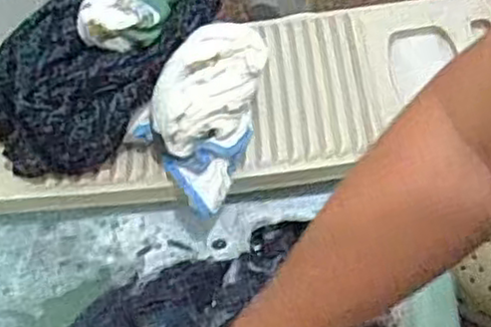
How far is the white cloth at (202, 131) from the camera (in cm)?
65.3
